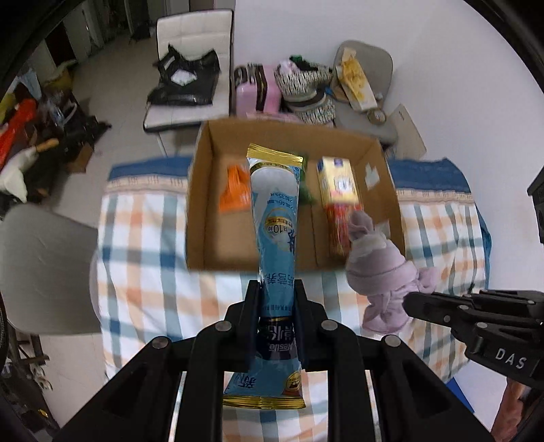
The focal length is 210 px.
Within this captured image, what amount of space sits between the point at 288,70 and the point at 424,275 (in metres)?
1.047

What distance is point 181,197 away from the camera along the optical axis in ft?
1.206

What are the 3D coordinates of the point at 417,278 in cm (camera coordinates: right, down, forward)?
(11.0, 3.7, 12.9)

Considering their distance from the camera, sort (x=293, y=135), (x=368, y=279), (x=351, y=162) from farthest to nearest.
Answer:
(x=351, y=162) > (x=293, y=135) > (x=368, y=279)

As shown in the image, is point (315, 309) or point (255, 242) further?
point (255, 242)

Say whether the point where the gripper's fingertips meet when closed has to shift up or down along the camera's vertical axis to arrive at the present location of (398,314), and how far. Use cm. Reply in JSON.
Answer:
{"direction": "down", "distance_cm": 3.3}

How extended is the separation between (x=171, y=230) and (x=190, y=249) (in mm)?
116

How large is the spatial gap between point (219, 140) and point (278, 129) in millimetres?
112

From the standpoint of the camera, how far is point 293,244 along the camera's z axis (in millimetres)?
114

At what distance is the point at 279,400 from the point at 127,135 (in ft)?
5.801

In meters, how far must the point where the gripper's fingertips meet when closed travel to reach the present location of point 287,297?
0.034

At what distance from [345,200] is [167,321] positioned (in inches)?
15.19

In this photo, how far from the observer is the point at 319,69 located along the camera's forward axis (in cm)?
87.2

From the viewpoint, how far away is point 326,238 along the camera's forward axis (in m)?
0.391

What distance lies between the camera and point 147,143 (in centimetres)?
118.7

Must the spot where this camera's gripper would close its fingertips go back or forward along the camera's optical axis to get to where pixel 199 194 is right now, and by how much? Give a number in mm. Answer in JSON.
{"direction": "forward", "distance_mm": 187}

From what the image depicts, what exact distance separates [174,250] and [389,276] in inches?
13.03

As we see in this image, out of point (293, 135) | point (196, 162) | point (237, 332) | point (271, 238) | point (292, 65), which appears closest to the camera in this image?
point (237, 332)

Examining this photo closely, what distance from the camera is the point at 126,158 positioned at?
3.728 ft

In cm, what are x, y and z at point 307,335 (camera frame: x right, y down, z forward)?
(1.3, 4.2, 7.6)

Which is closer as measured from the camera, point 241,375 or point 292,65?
point 241,375

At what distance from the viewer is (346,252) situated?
359 mm

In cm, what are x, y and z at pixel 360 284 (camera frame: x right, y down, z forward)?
(6.1, 3.8, 13.4)

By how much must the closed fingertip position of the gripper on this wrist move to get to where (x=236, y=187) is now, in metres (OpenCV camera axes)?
(-0.062, -0.106, 0.211)

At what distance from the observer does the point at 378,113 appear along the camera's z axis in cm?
91.4

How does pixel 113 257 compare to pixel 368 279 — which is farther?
pixel 113 257

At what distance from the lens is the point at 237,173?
344mm
